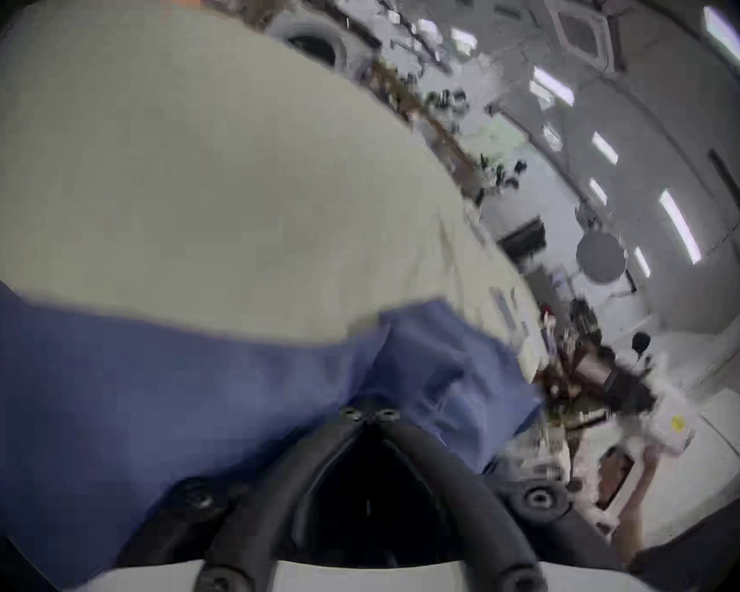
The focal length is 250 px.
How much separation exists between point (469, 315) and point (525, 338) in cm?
34.6

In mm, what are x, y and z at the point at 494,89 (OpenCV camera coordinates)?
(3384, -5505, 4495)

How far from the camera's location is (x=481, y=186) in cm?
365.5

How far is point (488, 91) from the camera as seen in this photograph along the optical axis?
4562 millimetres

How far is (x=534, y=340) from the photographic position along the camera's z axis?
0.637 meters

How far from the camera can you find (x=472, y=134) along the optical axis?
435.7 centimetres

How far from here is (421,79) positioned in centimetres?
478.3

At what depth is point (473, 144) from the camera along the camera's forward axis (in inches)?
170.11

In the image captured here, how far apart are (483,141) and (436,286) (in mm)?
5595

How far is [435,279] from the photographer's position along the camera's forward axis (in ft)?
0.934

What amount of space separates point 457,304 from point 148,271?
30.3cm

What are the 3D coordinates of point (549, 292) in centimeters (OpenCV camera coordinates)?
(252.0, -2.8, 288.1)

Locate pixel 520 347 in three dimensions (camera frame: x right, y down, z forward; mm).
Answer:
(319, 113, 457)

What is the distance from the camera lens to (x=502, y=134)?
395.2cm

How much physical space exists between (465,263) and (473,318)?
5.16 inches

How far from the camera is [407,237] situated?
11.17 inches
